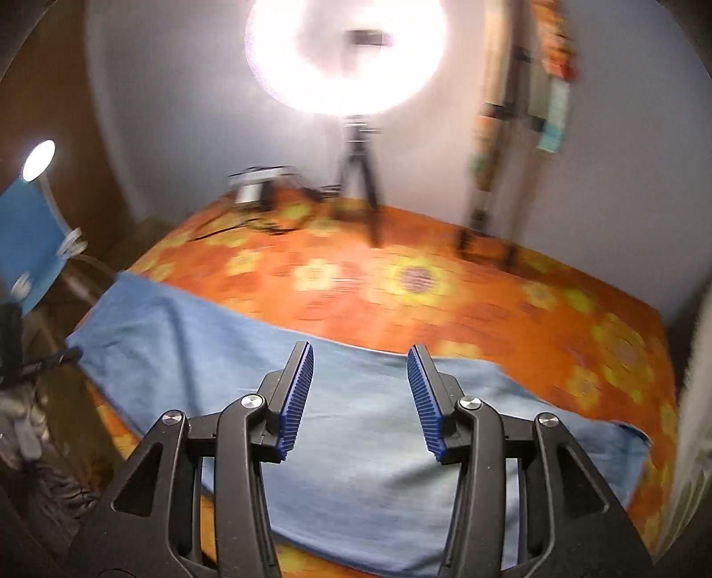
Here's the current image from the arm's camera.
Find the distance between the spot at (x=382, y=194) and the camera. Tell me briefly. Approximately 0.568 meters.
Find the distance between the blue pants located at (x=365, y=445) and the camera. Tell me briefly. Approximately 0.253 meters.
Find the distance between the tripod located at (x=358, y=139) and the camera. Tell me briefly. Approximately 0.400 meters.
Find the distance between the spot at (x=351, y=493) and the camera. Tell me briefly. Approximately 0.218 meters.
